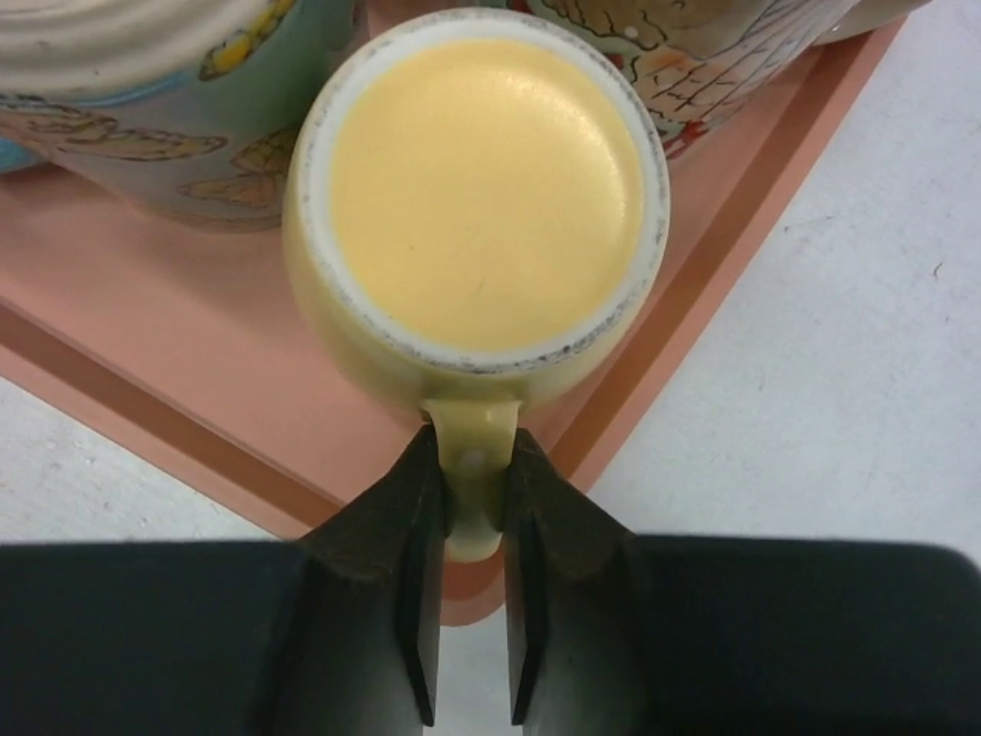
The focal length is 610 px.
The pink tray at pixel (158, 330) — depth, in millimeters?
184 mm
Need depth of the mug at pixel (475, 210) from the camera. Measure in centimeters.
9.8 cm
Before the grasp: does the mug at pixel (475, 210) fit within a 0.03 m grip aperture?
Nope
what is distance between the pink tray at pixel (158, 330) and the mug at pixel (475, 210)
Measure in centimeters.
13.3 cm
